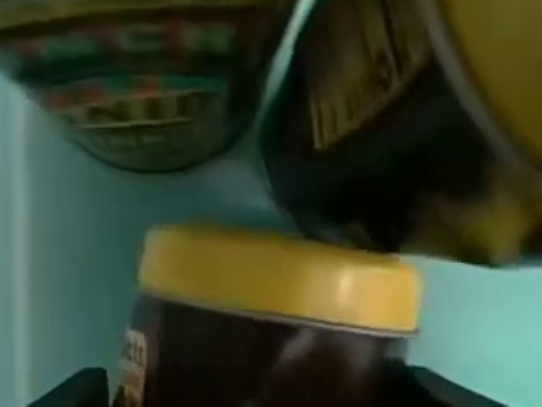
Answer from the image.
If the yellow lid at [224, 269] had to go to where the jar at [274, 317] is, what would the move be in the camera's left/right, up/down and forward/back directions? right by 0.7 cm, down by 0.7 cm, back by 0.2 cm
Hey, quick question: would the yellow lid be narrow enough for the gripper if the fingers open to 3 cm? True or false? true
